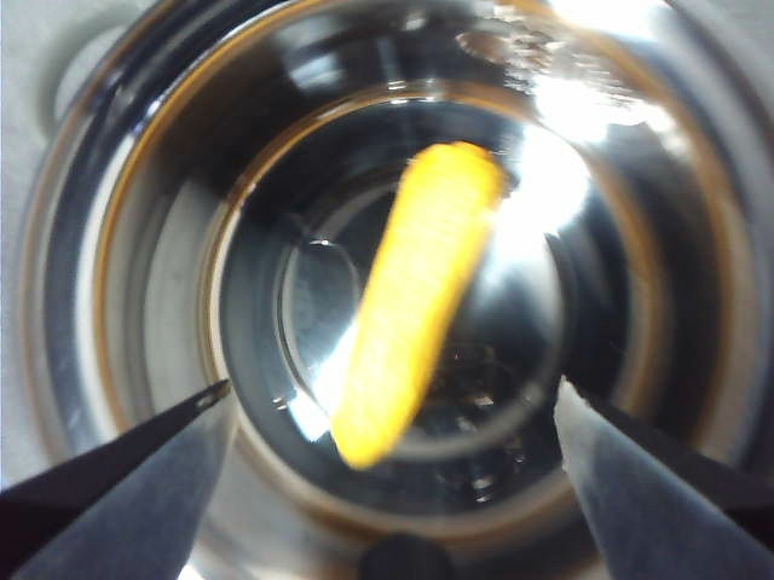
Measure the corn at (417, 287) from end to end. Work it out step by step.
Physical size: about 12.9 cm
Endpoints: (358, 468), (466, 143)
Size in pixels = sqrt((466 - 358)^2 + (468 - 143)^2) = 342 px
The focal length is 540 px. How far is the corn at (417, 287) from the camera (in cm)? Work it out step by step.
Distance = focal length * physical size / size in pixels = 540 * 12.9 / 342 = 20.4 cm
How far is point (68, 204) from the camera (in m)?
0.180
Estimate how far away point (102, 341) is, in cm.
18.7
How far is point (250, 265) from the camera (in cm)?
26.2
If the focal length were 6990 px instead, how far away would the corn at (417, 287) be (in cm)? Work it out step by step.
Distance = focal length * physical size / size in pixels = 6990 * 12.9 / 342 = 263.7 cm
